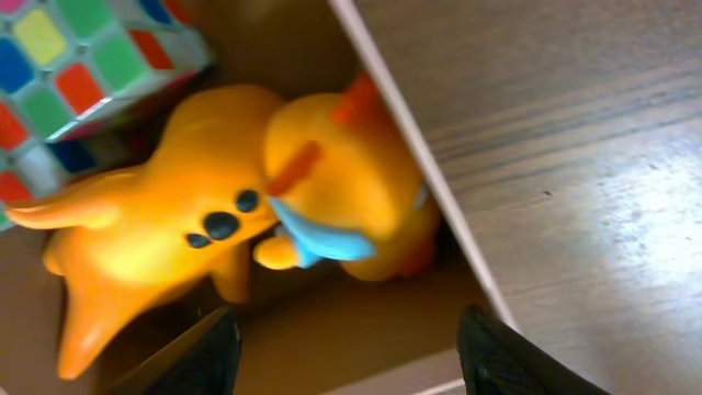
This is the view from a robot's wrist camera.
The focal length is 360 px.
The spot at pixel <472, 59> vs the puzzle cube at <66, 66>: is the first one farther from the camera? yes
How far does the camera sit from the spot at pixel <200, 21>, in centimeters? Looks like 16.7 cm.
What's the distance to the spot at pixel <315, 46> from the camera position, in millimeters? Close to 166 mm.
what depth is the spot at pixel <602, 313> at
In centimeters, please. Maybe 20.0 cm.
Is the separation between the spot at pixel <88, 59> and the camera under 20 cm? yes
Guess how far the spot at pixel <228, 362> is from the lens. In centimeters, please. Looks like 9.0 cm.
